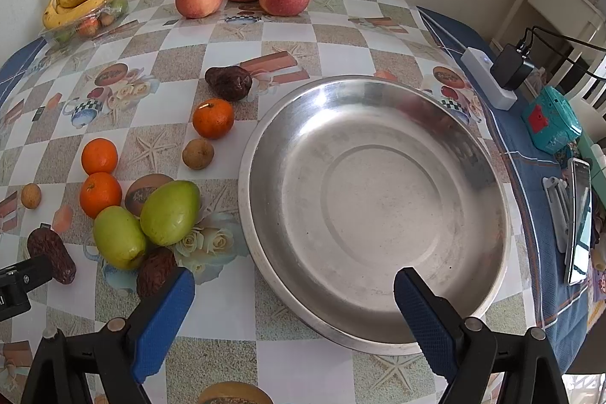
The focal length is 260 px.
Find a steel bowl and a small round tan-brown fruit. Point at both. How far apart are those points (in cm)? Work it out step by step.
Steel bowl: pixel (361, 179), depth ≈ 21.4 cm
Small round tan-brown fruit: pixel (197, 154), depth ≈ 19.0 cm
Offset in the image plane ≈ 13.1 cm
Depth offset = 21.4 - 19.0 = 2.4 cm
Straight-line distance = √(offset in the image plane² + depth offset²) = √(13.1² + 2.4²) = 13.3 cm
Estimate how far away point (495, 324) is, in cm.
16.5
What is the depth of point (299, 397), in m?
0.138
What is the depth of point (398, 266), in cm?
18.5
